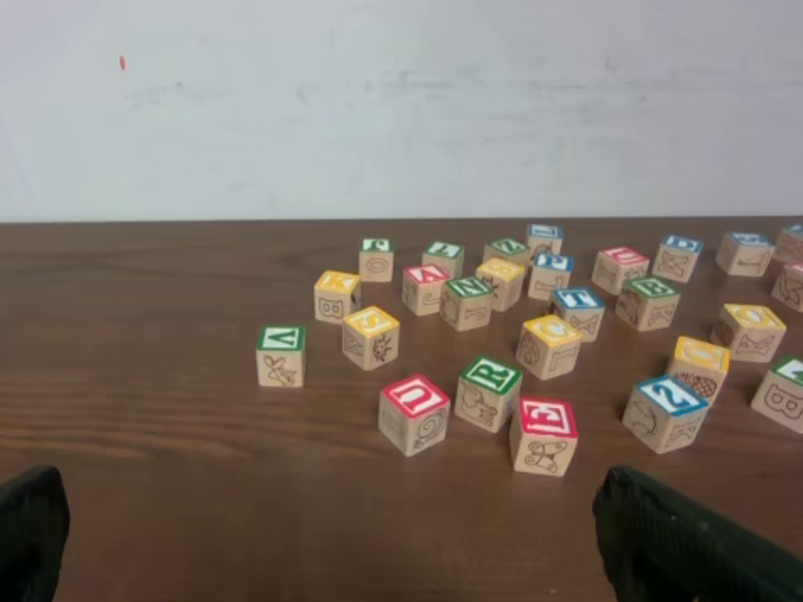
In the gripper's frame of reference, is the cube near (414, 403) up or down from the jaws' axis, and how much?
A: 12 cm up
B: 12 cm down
B
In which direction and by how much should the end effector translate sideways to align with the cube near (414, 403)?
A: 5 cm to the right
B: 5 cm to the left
A
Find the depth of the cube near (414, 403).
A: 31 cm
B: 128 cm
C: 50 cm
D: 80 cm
A
